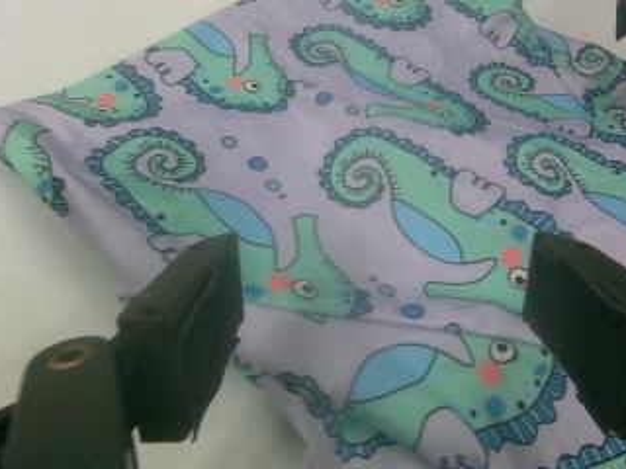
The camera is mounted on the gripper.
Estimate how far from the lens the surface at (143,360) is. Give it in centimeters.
7 centimeters
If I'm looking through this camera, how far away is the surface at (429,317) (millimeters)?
164 millimeters
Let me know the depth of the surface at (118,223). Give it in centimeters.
15 centimeters
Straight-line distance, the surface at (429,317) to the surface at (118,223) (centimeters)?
12 centimeters
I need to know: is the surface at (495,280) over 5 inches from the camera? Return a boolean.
True
